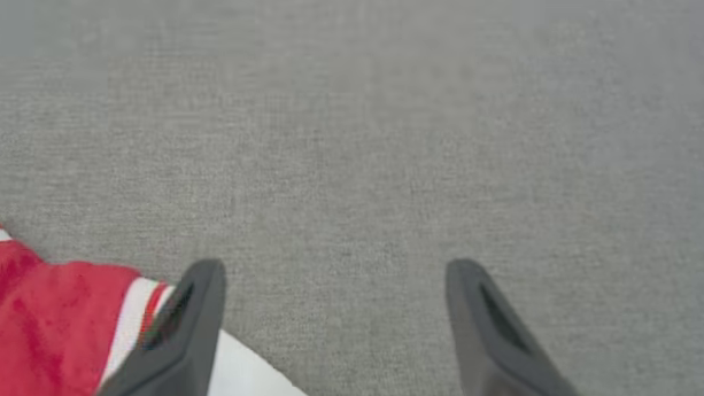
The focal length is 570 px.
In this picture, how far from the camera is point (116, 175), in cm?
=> 23.7 cm, roughly.
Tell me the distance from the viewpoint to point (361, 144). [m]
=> It's roughly 0.254 m from the lens.
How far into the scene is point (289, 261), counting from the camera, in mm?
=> It's roughly 218 mm from the lens.
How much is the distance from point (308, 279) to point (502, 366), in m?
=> I get 0.138 m.
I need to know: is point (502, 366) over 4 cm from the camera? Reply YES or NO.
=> YES
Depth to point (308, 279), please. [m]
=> I'd estimate 0.214 m.
